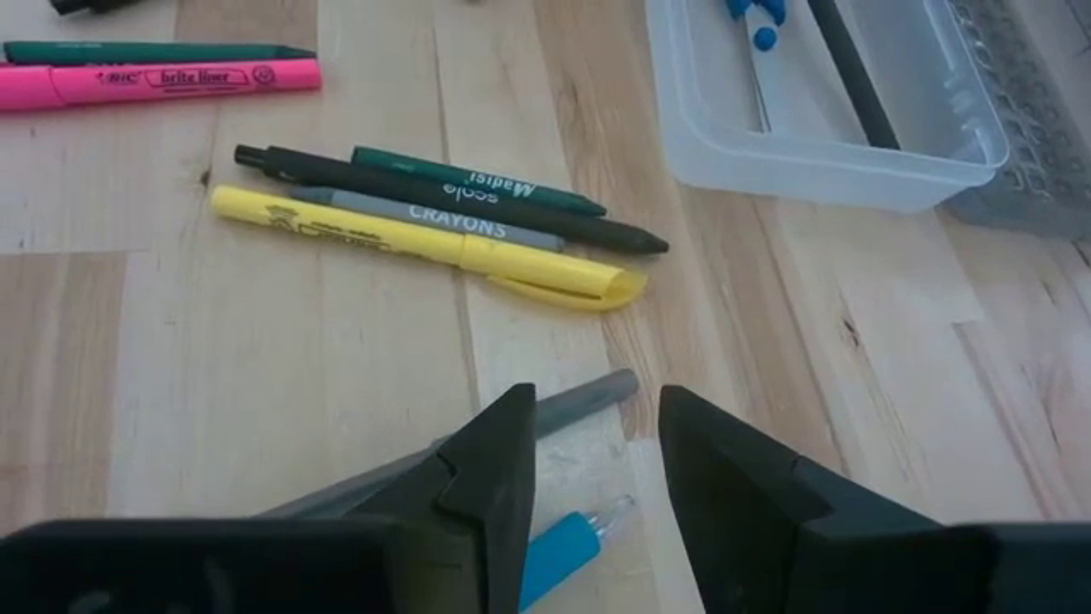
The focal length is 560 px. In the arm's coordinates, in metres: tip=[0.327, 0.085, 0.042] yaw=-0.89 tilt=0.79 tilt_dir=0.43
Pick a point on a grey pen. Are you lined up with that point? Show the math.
Grey pen: at (563, 405)
Going straight down, the gripper lands at: (534, 452)
Error right in the picture ≈ 0.008 m
Error up in the picture ≈ 0.014 m
Picture right, in the arm's axes = (cos(yaw), sin(yaw)) = (cos(-0.89), sin(-0.89)) = (0.629, -0.777)
Picture up, in the arm's axes = (-sin(yaw), cos(yaw)) = (0.777, 0.629)
Move = error right × picture right + error up × picture up = 0.008 × (0.629, -0.777) + 0.014 × (0.777, 0.629) = (0.016, 0.003) m
New position = tip + move = (0.327, 0.085) + (0.016, 0.003) = (0.343, 0.088) m
Length of the move = √(0.016² + 0.003²) = 0.016 m
Lined up (within 0.02 m)? 0.016 < 0.02, so yes
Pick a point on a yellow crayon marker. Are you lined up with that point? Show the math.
Yellow crayon marker: at (418, 244)
Going straight down, the gripper lands at: (534, 452)
Error right in the picture ≈ -0.039 m
Error up in the picture ≈ 0.061 m
Picture right, in the arm's axes = (cos(yaw), sin(yaw)) = (cos(-0.89), sin(-0.89)) = (0.629, -0.777)
Picture up, in the arm's axes = (-sin(yaw), cos(yaw)) = (0.777, 0.629)
Move = error right × picture right + error up × picture up = -0.039 × (0.629, -0.777) + 0.061 × (0.777, 0.629) = (0.023, 0.069) m
New position = tip + move = (0.327, 0.085) + (0.023, 0.069) = (0.350, 0.154) m
Length of the move = √(0.023² + 0.069²) = 0.073 m
Lined up (within 0.02 m)? 0.073 ≥ 0.02, so no
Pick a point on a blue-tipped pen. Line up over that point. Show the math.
Blue-tipped pen: at (563, 550)
Going straight down, the gripper lands at: (534, 452)
Error right in the picture ≈ 0.006 m
Error up in the picture ≈ -0.027 m
Picture right, in the arm's axes = (cos(yaw), sin(yaw)) = (cos(-0.89), sin(-0.89)) = (0.629, -0.777)
Picture up, in the arm's axes = (-sin(yaw), cos(yaw)) = (0.777, 0.629)
Move = error right × picture right + error up × picture up = 0.006 × (0.629, -0.777) + (-0.027) × (0.777, 0.629) = (-0.017, -0.022) m
New position = tip + move = (0.327, 0.085) + (-0.017, -0.022) = (0.310, 0.063) m
Length of the move = √((-0.017)² + (-0.022)²) = 0.028 m
Lined up already (within 0.02 m)? 0.028 ≥ 0.02, so no
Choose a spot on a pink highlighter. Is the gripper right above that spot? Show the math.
Pink highlighter: at (162, 77)
Going straight down, the gripper lands at: (534, 452)
Error right in the picture ≈ -0.123 m
Error up in the picture ≈ 0.109 m
Picture right, in the arm's axes = (cos(yaw), sin(yaw)) = (cos(-0.89), sin(-0.89)) = (0.629, -0.777)
Picture up, in the arm's axes = (-sin(yaw), cos(yaw)) = (0.777, 0.629)
Move = error right × picture right + error up × picture up = -0.123 × (0.629, -0.777) + 0.109 × (0.777, 0.629) = (0.007, 0.164) m
New position = tip + move = (0.327, 0.085) + (0.007, 0.164) = (0.334, 0.249) m
Length of the move = √(0.007² + 0.164²) = 0.164 m
Lined up (within 0.02 m)? 0.164 ≥ 0.02, so no
